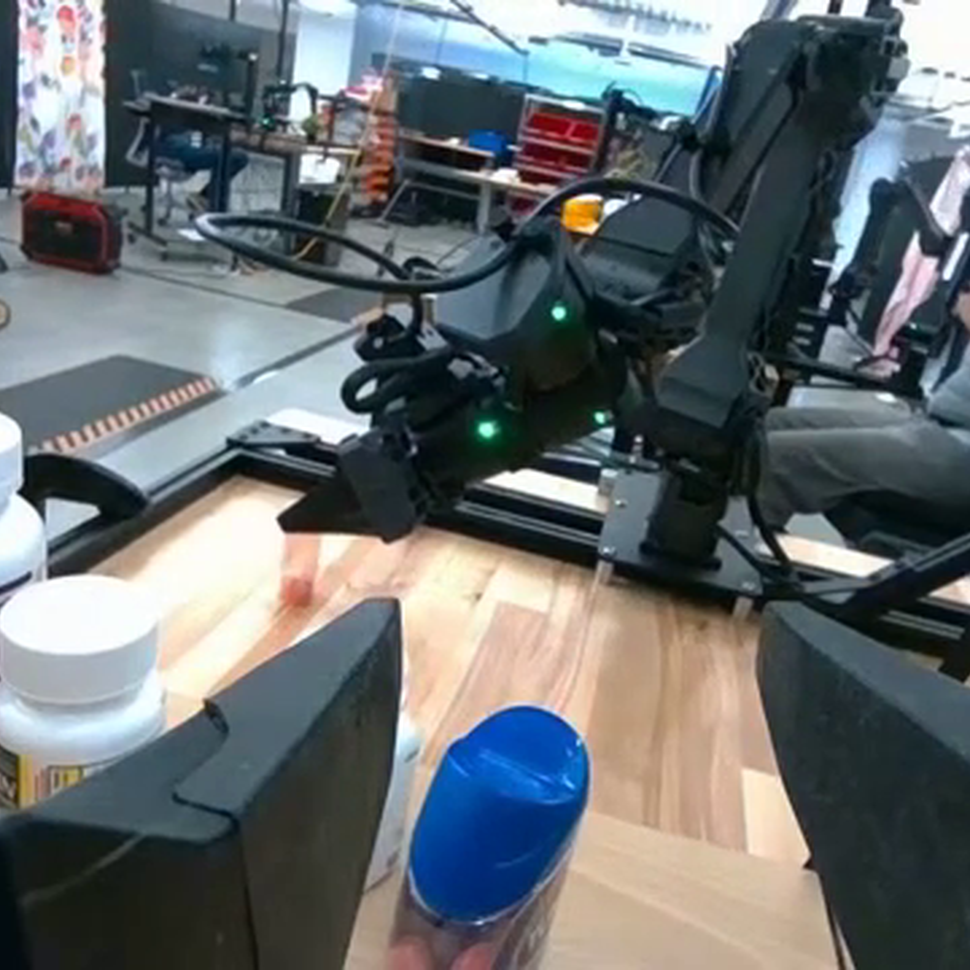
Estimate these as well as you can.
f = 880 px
Which way must the blue-capped bottle at pixel x=507, y=793 move to reach the white bottle at pixel x=76, y=701, left or right?
1) right
2) left
2) left
In the camera frame, which vertical direction should the end effector take to move toward the blue-capped bottle at pixel x=507, y=793: up or down?
1) down
2) up
1) down
Is it true that advancing the gripper 20 cm would make its fingertips undershoot the white bottle at pixel x=76, y=701?
1) Yes
2) No
2) No
